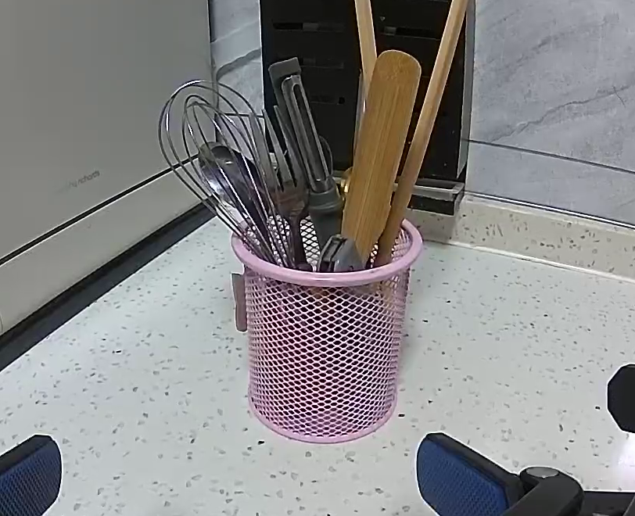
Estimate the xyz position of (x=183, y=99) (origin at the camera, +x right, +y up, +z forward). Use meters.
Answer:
(-0.098, 0.120, 0.414)

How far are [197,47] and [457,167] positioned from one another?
0.724 ft

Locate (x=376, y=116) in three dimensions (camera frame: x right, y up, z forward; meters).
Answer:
(0.018, 0.042, 0.167)

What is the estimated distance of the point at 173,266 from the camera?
13.99 inches

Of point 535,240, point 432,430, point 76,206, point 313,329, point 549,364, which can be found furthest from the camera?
point 535,240

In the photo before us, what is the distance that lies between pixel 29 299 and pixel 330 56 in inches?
8.67

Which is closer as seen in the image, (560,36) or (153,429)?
(153,429)

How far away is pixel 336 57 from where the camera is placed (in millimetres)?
325

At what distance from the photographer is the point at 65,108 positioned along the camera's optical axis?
0.997 ft

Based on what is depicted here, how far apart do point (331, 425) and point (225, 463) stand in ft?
0.14

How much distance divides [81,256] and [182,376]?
12.8cm

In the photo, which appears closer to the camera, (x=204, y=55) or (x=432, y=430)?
(x=432, y=430)

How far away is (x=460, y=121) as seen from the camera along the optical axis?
327 millimetres

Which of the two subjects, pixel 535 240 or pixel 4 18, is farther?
pixel 535 240

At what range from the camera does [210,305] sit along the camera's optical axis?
1.022ft

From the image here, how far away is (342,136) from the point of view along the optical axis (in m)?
0.34

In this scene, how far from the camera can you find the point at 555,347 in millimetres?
295

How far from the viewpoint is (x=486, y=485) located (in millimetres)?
104

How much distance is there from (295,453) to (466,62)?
0.795ft

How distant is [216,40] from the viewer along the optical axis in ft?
1.36

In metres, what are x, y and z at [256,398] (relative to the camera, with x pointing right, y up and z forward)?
(-0.024, -0.057, 0.228)

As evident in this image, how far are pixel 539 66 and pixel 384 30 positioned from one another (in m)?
0.11

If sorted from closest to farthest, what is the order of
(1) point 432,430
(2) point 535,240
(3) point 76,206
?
(1) point 432,430 → (3) point 76,206 → (2) point 535,240
